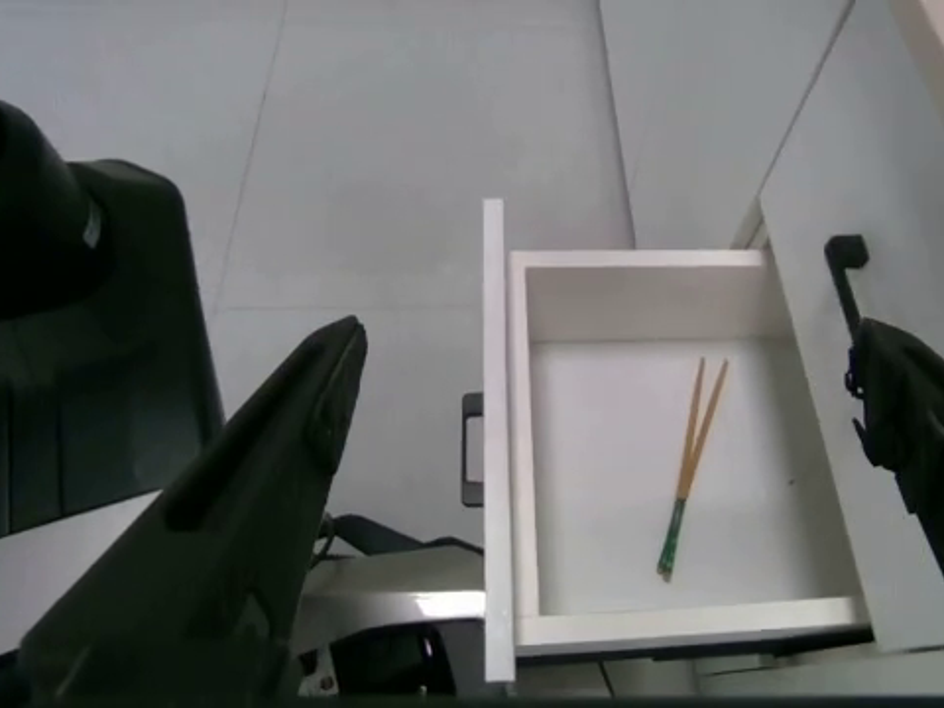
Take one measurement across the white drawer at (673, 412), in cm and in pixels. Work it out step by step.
True span ~ 32.4 cm
Edge pixels: (671, 252), (676, 643)
Span in pixels = sqrt((676 - 671)**2 + (643 - 252)**2) = 391 px
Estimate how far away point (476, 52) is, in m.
1.403
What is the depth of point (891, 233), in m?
0.371
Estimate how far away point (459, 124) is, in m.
1.305
